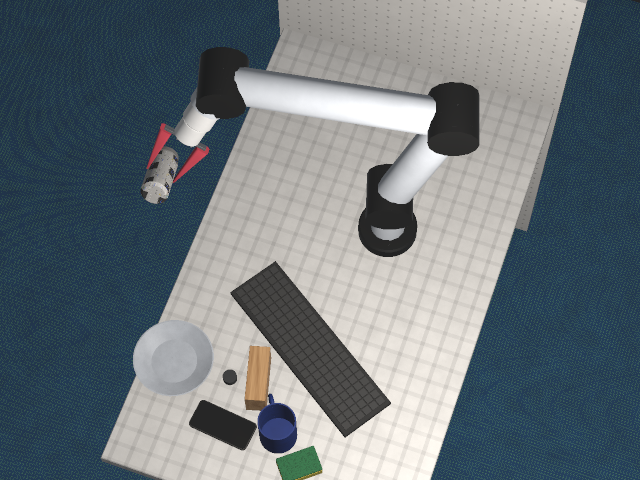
| measured depth of the spot at [312, 324] | 3.59 m |
| depth to the mug near [277, 427] | 3.50 m |
| the phone near [222, 425] camera range | 3.50 m |
